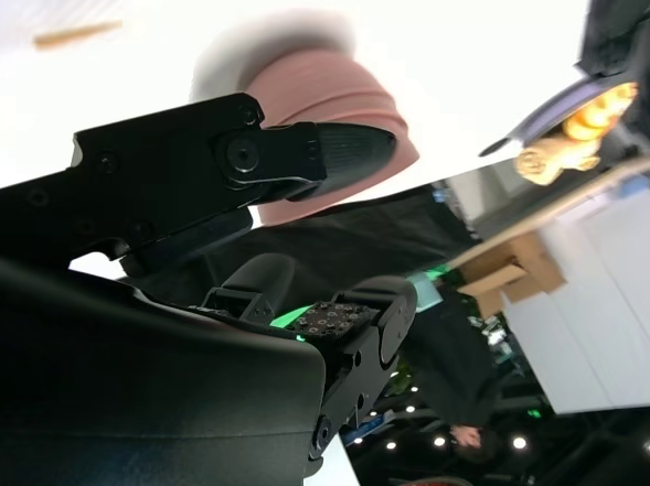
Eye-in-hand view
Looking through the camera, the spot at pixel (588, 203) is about 210.2 cm away.
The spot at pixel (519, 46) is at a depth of 43.4 cm.
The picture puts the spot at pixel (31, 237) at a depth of 6.8 cm.
